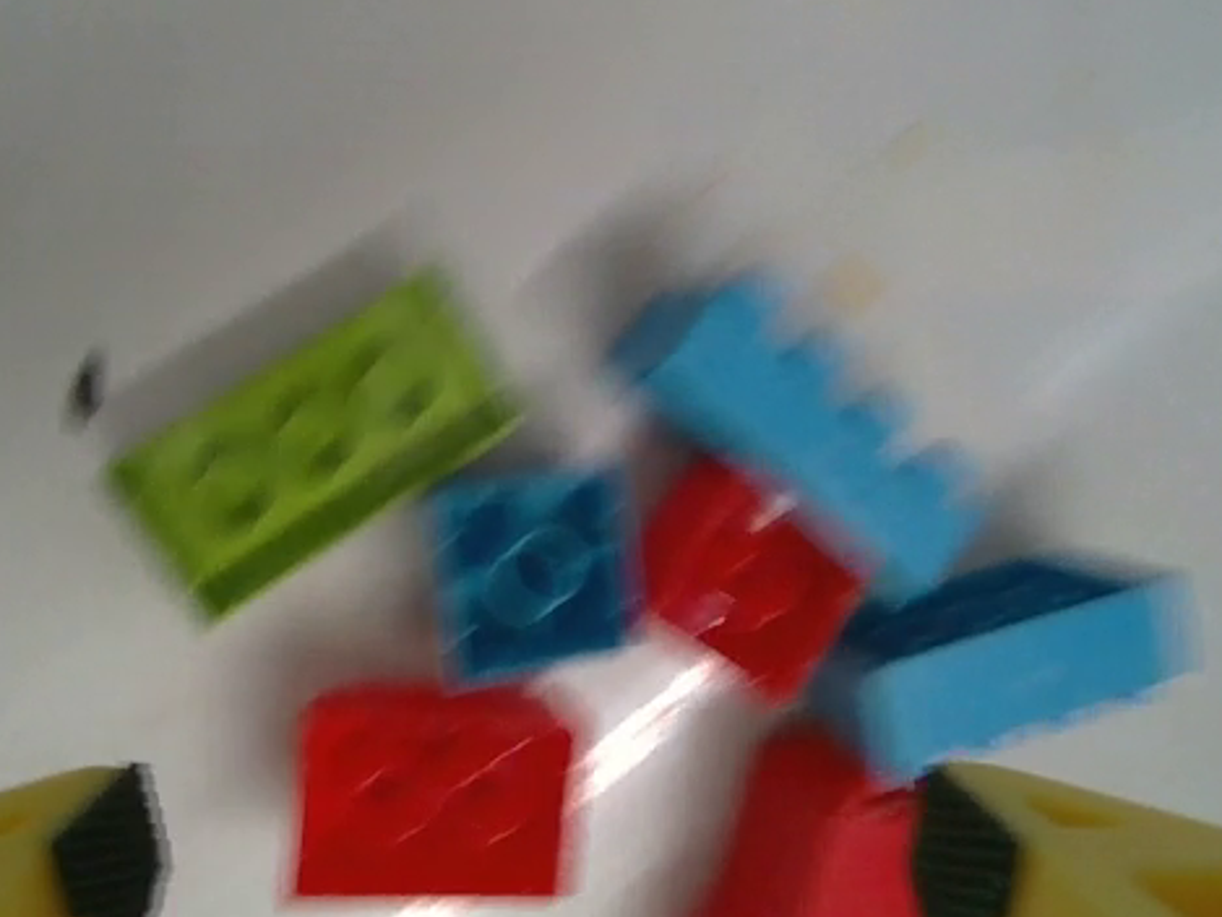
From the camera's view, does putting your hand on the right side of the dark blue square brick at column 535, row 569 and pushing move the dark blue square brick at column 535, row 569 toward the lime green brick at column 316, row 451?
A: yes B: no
A
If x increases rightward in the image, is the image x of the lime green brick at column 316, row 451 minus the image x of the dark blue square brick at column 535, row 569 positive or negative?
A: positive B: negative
B
